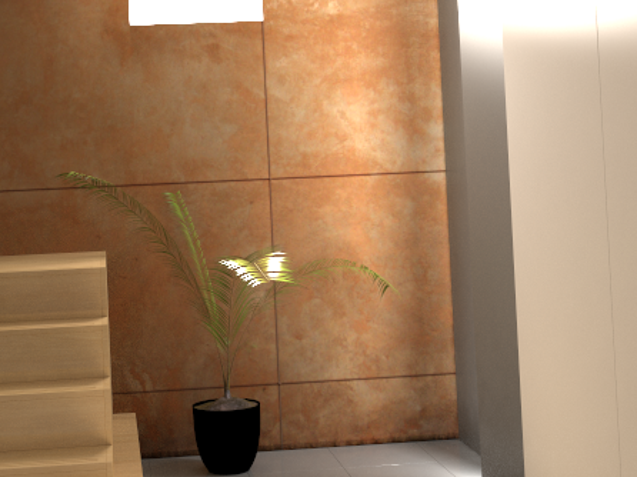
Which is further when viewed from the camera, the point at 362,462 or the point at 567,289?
the point at 362,462

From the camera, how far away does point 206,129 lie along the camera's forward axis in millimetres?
5629

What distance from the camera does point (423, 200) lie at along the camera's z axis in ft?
19.1

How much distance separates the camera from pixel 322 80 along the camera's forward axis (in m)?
5.71

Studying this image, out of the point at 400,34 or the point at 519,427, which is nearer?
the point at 519,427

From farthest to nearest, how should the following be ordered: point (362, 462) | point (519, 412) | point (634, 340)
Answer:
point (362, 462)
point (519, 412)
point (634, 340)

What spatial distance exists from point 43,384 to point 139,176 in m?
1.55

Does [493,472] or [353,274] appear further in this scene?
[353,274]

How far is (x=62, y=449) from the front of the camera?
409 centimetres

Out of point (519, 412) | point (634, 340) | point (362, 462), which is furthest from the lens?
point (362, 462)

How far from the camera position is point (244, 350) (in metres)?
5.71

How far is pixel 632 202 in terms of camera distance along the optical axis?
3.26 m

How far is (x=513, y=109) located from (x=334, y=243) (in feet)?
5.83

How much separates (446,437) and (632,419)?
101 inches

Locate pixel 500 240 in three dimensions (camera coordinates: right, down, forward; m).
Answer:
(0.67, 0.00, 4.77)

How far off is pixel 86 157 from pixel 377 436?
1.81 meters

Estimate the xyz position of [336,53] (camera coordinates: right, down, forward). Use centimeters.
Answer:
(8, -84, 571)

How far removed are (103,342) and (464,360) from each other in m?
1.93

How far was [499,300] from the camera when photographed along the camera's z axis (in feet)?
15.8

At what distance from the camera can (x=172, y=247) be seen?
18.5 ft

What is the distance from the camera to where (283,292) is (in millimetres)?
5380

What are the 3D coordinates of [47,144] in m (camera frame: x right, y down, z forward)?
(-1.20, -0.41, 5.52)

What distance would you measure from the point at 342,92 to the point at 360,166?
346mm
